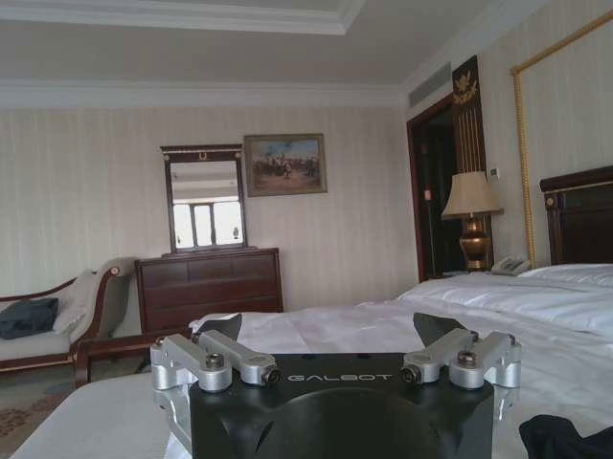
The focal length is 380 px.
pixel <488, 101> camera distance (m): 2.85
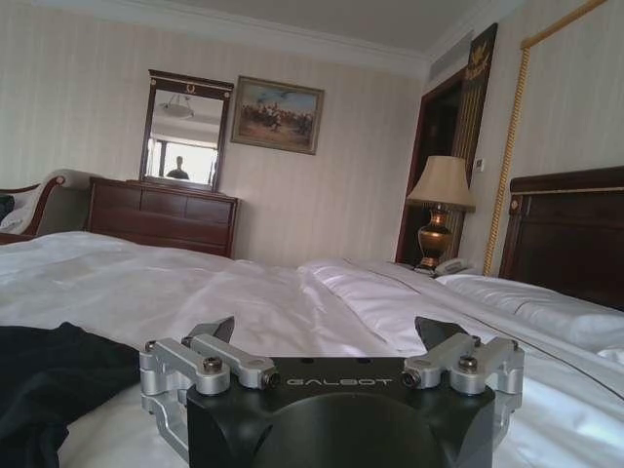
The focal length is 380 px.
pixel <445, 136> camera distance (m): 3.55
